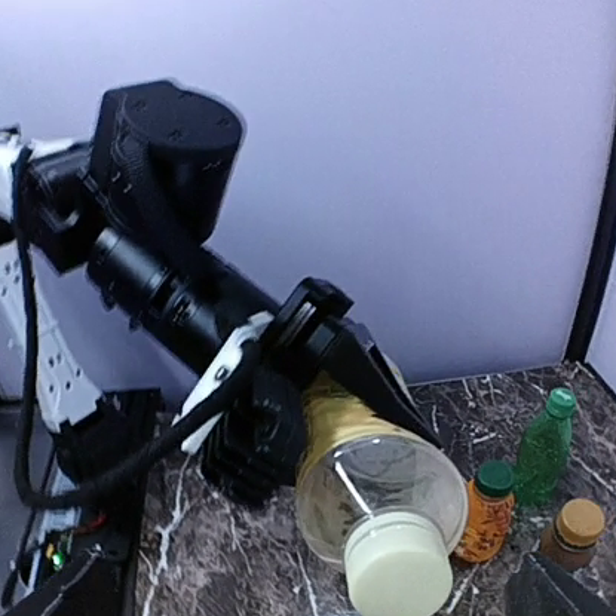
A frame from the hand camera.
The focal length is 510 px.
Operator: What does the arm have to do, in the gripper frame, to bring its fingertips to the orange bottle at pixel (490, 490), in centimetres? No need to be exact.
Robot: 17 cm right, 25 cm down, 28 cm forward.
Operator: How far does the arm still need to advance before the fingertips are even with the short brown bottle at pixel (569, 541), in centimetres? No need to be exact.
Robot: 18 cm.
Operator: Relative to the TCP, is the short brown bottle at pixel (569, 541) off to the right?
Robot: Yes.
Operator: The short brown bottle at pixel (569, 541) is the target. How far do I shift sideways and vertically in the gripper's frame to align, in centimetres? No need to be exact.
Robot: 20 cm right, 21 cm down.
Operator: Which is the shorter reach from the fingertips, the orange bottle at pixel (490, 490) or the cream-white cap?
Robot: The cream-white cap.
